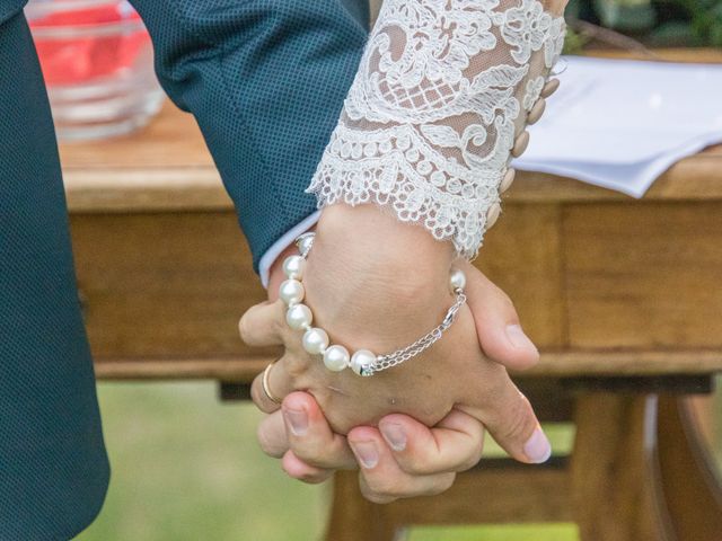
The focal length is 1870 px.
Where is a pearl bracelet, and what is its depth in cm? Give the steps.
Location: (337, 351)
Edges: (281, 299), (434, 342)
Span in pixels = sqrt((434 - 281)^2 + (342 - 299)^2) = 159 px
True span ≈ 6.1 cm
Distance from the camera = focal length * true span / span in pixels = 1870 * 6.1 / 159 = 71.7 cm
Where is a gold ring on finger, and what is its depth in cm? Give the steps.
Location: (267, 386)
Edges: (266, 366), (273, 402)
Span in pixels = sqrt((273 - 266)^2 + (402 - 366)^2) = 37 px
True span ≈ 1.5 cm
Distance from the camera = focal length * true span / span in pixels = 1870 * 1.5 / 37 = 75.8 cm
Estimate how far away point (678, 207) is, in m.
0.959
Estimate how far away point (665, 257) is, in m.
0.966
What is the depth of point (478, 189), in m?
0.699
